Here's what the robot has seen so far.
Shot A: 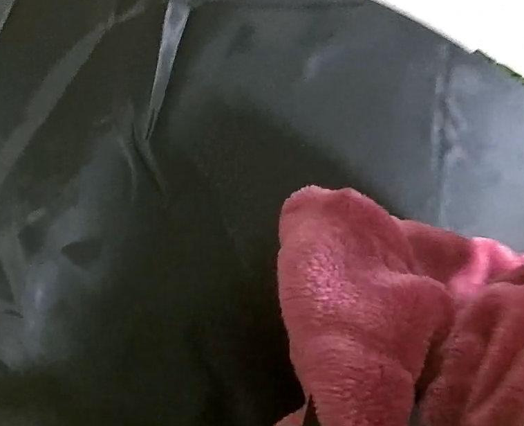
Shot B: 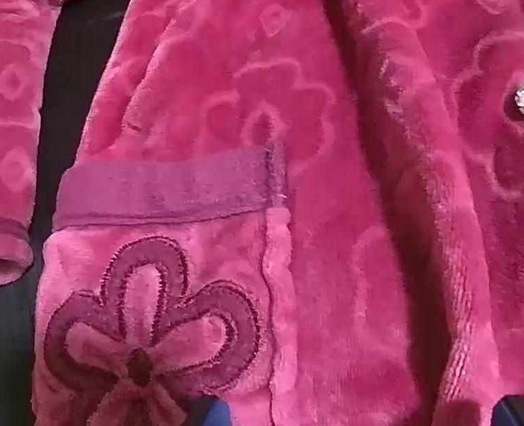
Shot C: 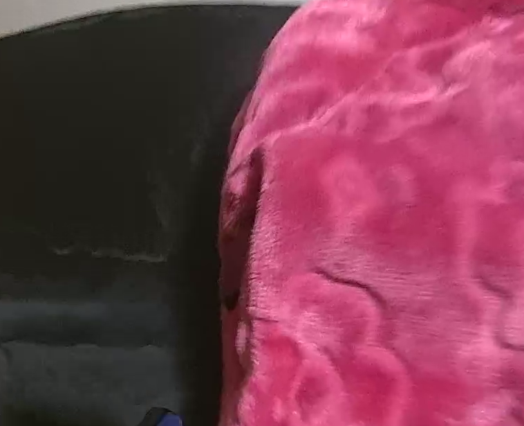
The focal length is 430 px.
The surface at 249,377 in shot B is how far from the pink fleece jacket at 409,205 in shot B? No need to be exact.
7 centimeters
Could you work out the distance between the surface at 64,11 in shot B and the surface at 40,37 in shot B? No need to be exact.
5 centimeters
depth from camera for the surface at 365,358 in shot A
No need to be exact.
9 centimeters
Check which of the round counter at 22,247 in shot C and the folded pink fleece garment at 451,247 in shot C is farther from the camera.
The round counter
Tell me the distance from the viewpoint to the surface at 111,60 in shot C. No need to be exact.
42 centimeters
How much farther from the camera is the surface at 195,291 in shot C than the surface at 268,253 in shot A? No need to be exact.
7 centimeters
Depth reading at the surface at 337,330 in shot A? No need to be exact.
10 centimeters
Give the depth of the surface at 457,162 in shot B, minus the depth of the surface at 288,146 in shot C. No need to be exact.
-3 centimeters
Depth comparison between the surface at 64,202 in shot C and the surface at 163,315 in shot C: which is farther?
The surface at 64,202 in shot C
